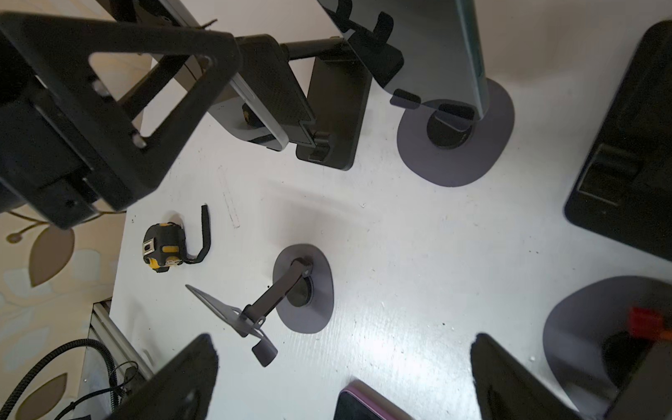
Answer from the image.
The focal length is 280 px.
The spot at 291,249 — depth in cm? Number only. -> 30.4
Depth ordering question: the teal-edged phone near 431,13 in front of the spot at 37,227 relative to the camera? -> Yep
Can you see whether the spot at 90,384 or the spot at 321,81 is farther from the camera? -> spot at 90,384
camera distance: the spot at 371,346 less than the spot at 165,17? -> Nope
How far into the scene is the spot at 257,189, counting from the camera in cm? Number only. -> 34.1
dist the teal-edged phone near 431,13 to the spot at 371,346 in cm? Number only. -> 23.3
What's the length of the vector from the spot at 291,249 to the spot at 90,384 in cm? Number only. -> 59.1
